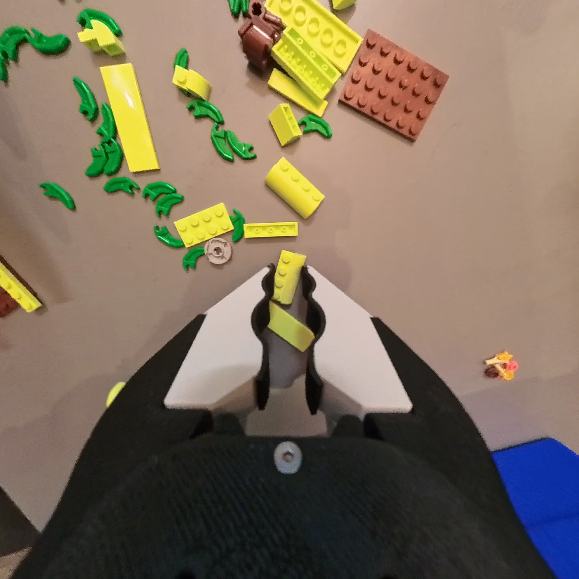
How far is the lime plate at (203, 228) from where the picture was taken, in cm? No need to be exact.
About 15 centimeters
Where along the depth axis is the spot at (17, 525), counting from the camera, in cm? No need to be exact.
About 25 centimeters
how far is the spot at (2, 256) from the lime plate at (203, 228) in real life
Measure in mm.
About 128 millimeters
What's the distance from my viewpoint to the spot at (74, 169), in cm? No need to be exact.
About 14 centimeters
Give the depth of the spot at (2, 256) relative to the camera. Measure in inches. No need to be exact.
About 6 inches
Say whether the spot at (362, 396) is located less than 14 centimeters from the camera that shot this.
Yes
